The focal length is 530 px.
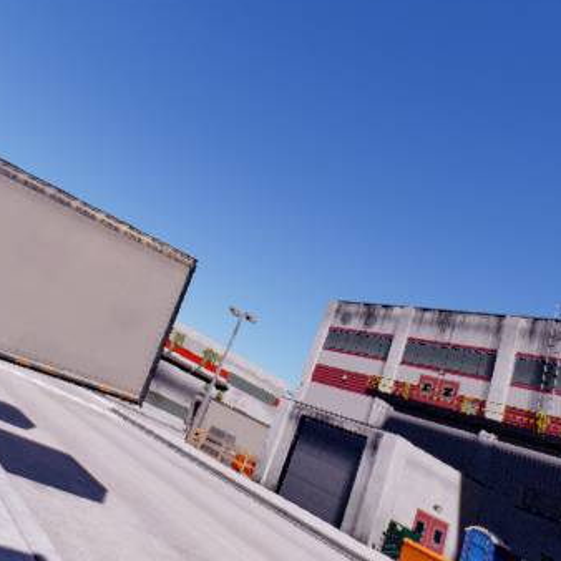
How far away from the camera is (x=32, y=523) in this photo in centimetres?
636

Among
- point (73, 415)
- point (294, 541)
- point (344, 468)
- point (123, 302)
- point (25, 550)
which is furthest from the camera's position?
point (344, 468)

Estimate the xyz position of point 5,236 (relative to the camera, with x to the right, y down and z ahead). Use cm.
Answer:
(-447, -74, 835)

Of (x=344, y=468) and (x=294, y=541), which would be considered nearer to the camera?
(x=294, y=541)

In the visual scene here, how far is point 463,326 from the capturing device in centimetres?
3761

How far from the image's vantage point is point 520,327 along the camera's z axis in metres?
34.7

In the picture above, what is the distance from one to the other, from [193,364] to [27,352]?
62.0 meters

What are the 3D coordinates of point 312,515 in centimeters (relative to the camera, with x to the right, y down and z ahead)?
(147, 1142, 2934)

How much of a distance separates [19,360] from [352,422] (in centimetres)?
2366

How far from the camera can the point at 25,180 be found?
8.46 metres

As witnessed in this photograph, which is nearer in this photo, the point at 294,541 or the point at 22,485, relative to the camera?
the point at 22,485

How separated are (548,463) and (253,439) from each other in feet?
83.0

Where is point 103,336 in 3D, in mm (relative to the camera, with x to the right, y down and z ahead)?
(-3146, 913, 9493)

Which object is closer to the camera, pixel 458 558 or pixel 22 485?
pixel 22 485

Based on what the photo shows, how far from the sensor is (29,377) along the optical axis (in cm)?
3332

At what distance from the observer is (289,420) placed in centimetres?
3341

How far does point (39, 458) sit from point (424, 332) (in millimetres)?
31882

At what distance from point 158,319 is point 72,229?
2346 mm

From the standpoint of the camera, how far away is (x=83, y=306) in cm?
924

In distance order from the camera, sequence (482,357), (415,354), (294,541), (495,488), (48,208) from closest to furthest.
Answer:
(48,208) < (294,541) < (495,488) < (482,357) < (415,354)

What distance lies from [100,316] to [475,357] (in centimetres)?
3116

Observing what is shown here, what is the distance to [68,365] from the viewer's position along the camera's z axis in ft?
30.0

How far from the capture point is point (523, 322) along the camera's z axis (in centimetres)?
3474
